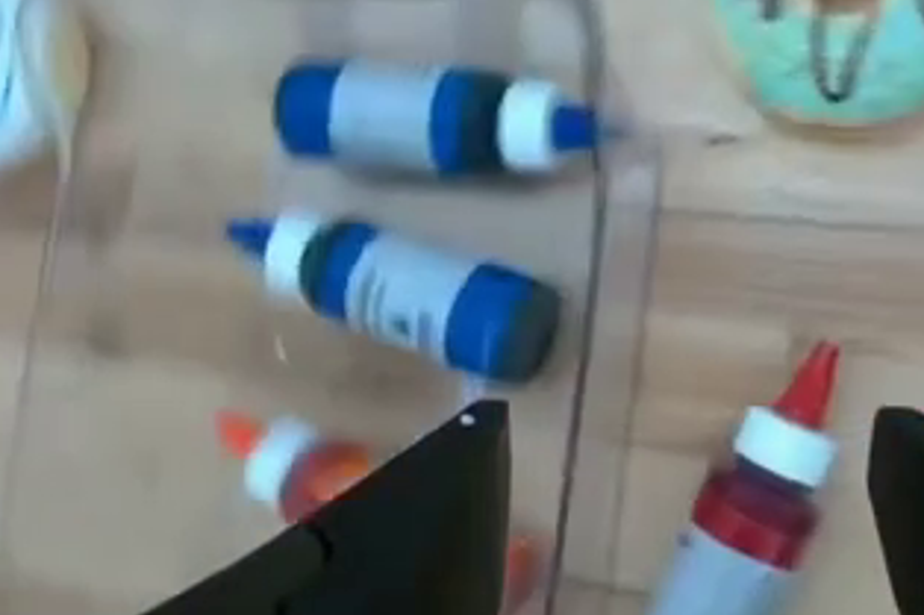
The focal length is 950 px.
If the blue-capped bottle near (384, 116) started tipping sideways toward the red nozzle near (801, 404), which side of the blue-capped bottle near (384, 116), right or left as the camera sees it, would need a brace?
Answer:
right
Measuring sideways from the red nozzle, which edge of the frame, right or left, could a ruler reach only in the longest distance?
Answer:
left
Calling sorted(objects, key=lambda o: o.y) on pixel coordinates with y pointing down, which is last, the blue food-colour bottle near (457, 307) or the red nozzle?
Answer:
the red nozzle
